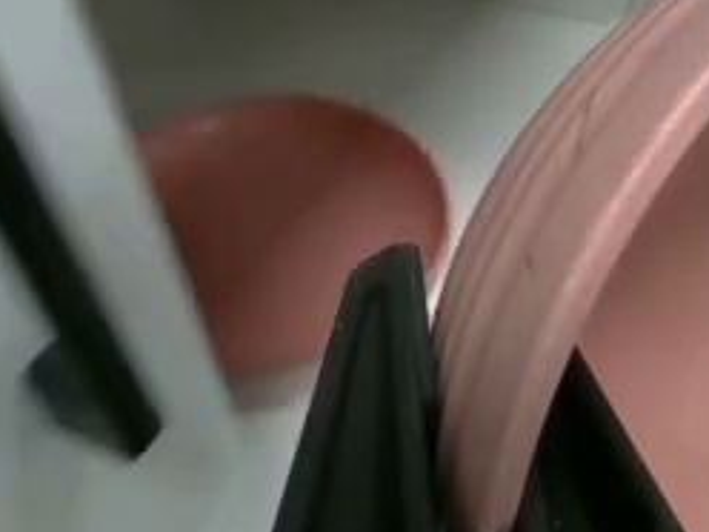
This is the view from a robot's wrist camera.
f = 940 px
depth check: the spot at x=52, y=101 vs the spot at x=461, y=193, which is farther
Looks like the spot at x=461, y=193.
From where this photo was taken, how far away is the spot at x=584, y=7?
Somewhere near 53.7 cm.
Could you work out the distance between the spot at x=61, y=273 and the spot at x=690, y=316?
Around 10.0 cm, point to point.
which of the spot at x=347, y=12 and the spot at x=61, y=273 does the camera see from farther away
The spot at x=347, y=12, by depth.
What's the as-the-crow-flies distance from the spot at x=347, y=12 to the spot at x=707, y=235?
Looks like 49.2 cm.
